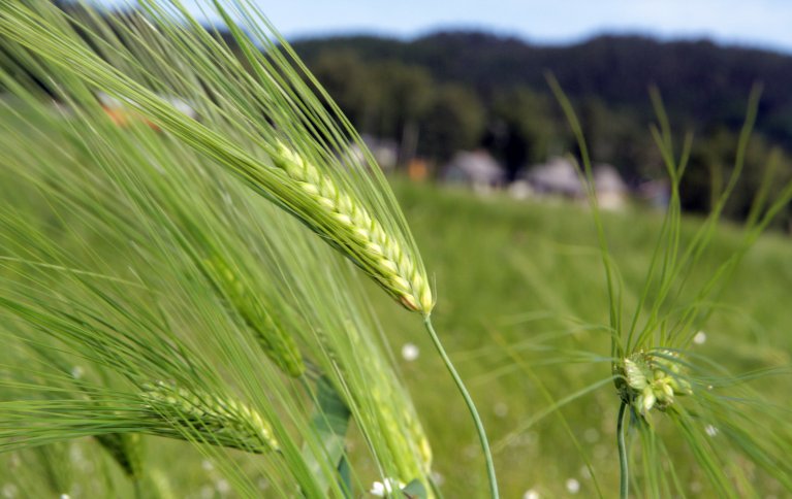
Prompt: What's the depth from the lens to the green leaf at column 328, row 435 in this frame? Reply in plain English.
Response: Relative to the camera, the green leaf at column 328, row 435 sits at a depth of 58.6 cm.

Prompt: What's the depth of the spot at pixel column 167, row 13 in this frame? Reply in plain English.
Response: Relative to the camera, the spot at pixel column 167, row 13 sits at a depth of 47.8 cm.

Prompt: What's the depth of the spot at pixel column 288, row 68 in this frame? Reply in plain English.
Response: Relative to the camera, the spot at pixel column 288, row 68 sits at a depth of 48.7 cm.

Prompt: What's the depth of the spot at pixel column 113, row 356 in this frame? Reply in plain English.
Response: Relative to the camera, the spot at pixel column 113, row 356 sits at a depth of 51.3 cm.

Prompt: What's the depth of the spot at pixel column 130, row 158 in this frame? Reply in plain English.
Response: Relative to the camera, the spot at pixel column 130, row 158 sits at a depth of 50.7 cm.

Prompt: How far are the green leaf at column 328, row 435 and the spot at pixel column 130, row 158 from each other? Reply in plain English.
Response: The real-world distance between the green leaf at column 328, row 435 and the spot at pixel column 130, row 158 is approximately 18.8 cm.

